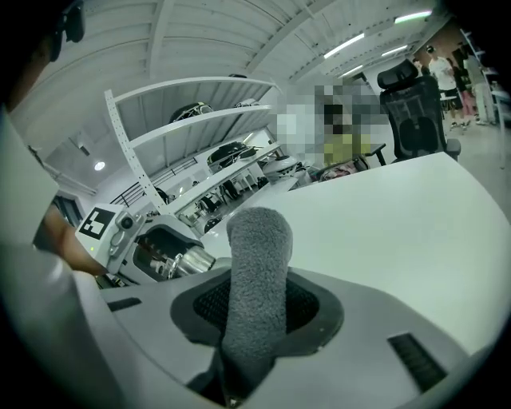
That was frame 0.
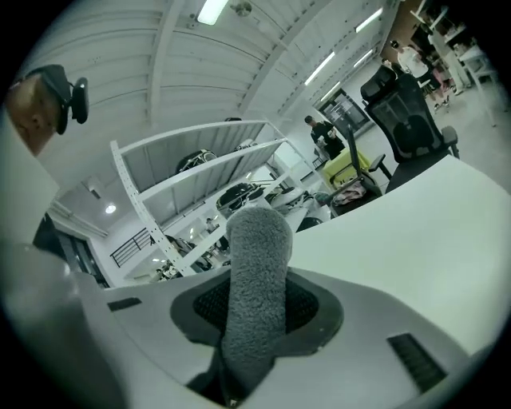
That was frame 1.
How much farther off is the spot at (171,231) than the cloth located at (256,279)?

5.351 m

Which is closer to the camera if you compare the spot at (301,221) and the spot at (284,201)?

The spot at (301,221)

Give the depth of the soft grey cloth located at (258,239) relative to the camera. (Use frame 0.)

0.074 m

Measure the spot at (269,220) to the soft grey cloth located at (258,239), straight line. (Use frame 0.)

0.015 m

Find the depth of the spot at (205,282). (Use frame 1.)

0.069 m

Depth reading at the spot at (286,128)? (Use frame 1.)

4.961 m

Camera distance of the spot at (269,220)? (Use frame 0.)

0.081 m

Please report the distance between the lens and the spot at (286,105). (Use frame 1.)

3.484 m

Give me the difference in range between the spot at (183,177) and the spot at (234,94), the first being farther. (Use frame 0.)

4.652 m

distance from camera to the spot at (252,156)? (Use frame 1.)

1.391 m

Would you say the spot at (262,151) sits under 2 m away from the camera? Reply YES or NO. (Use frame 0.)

YES

